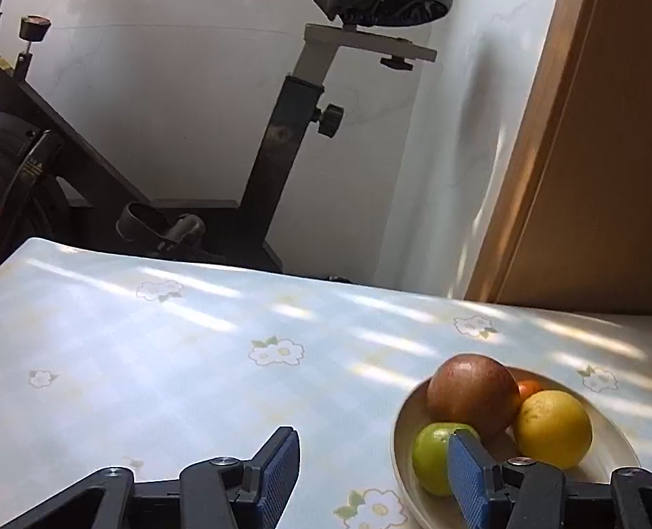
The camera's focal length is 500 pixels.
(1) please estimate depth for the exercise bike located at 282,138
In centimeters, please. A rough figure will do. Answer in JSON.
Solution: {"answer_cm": 77}
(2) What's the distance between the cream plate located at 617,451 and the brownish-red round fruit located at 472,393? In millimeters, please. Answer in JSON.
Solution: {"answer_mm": 141}
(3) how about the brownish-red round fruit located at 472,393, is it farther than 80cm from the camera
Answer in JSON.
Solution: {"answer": false}
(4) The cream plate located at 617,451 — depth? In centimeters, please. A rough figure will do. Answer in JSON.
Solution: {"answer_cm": 33}
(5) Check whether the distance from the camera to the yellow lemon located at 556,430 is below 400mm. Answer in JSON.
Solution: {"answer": true}
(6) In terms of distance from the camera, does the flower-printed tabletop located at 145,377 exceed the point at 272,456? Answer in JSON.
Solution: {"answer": true}
